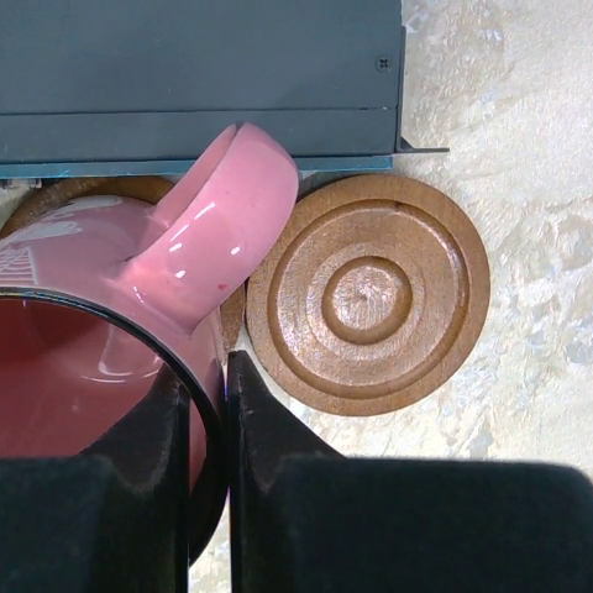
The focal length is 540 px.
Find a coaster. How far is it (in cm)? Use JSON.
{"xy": [368, 295], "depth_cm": 23.9}
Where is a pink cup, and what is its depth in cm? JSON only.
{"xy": [4, 370], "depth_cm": 15.7}
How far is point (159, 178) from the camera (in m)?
0.214
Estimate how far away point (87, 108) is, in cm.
17.7
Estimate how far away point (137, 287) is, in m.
0.113
